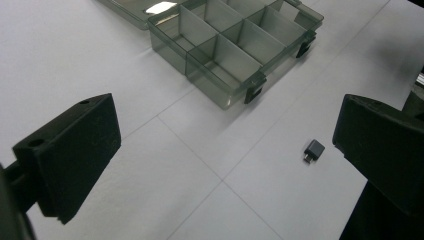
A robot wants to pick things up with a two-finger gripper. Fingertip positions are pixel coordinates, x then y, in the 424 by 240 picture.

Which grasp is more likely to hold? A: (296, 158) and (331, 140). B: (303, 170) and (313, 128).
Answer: B

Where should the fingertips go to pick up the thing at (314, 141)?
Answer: [[299, 139], [328, 162]]

